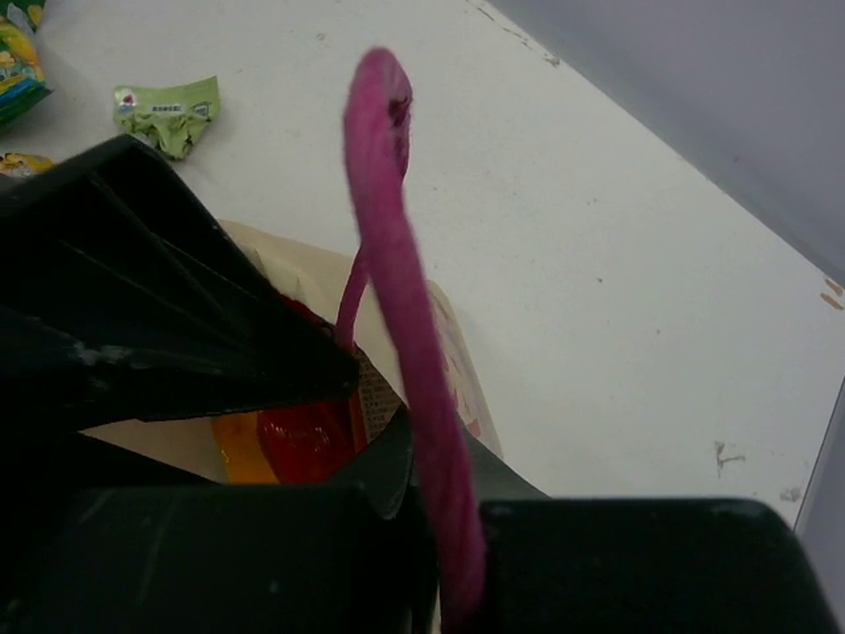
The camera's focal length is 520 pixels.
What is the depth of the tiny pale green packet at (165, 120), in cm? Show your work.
True span ≈ 7.2 cm
Opposite edges: (121, 125), (214, 116)
Apparent span = √((214 - 121)² + (125 - 116)²) = 93 px
Distance = focal length · true span / apparent span = 520 · 7.2 / 93 = 40.3 cm
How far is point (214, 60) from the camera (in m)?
0.444
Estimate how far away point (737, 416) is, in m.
0.499
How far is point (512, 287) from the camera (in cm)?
46.8
